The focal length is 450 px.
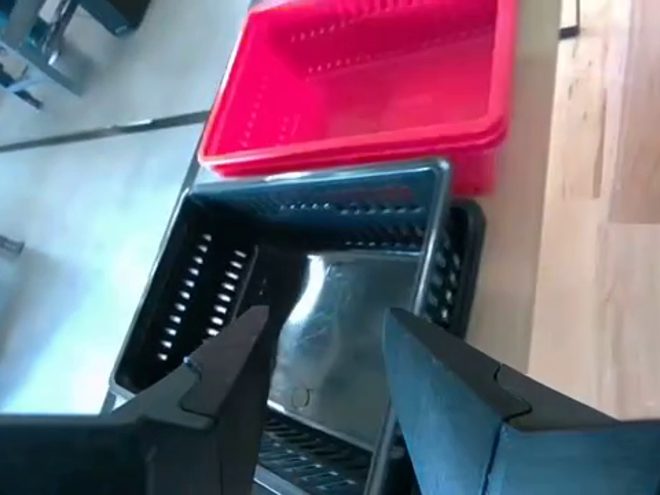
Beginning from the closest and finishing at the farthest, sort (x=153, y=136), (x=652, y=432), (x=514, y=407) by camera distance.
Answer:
(x=652, y=432) → (x=514, y=407) → (x=153, y=136)

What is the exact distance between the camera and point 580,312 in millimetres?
329

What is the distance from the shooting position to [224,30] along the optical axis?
7.608 ft

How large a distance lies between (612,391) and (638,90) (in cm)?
23.9

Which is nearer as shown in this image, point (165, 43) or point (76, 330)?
point (76, 330)

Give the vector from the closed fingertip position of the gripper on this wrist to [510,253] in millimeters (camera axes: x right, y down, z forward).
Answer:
(84, -17, 108)

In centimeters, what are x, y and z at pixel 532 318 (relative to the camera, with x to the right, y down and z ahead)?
(9.1, 3.2, 20.7)

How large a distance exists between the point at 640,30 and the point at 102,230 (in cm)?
225.7

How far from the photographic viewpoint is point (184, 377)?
0.067m

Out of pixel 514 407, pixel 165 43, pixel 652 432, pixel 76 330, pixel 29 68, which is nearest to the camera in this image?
pixel 652 432

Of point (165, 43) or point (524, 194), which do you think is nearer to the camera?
point (524, 194)

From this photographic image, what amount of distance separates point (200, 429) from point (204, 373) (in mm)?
19

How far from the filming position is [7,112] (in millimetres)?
3484

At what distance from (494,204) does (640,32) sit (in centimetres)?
28.6

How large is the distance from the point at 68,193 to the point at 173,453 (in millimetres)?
2885

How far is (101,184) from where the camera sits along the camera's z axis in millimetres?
2329

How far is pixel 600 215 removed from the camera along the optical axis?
349 mm

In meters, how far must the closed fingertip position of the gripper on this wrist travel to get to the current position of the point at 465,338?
0.120

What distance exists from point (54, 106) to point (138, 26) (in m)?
0.856

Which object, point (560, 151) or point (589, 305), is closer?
point (589, 305)

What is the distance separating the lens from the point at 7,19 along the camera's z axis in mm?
2624

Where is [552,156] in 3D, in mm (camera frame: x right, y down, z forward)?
(183, -76, 384)

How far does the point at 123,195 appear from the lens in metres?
2.184

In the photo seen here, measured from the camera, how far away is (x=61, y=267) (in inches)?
86.58

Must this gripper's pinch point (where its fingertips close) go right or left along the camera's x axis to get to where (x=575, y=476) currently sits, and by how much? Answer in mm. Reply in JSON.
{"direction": "right", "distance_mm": 25}

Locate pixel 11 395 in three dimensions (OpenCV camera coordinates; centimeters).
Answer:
(-152.0, 70.7, 198.7)

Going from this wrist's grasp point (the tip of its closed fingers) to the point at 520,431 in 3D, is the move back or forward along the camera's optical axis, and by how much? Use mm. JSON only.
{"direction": "back", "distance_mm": 53}
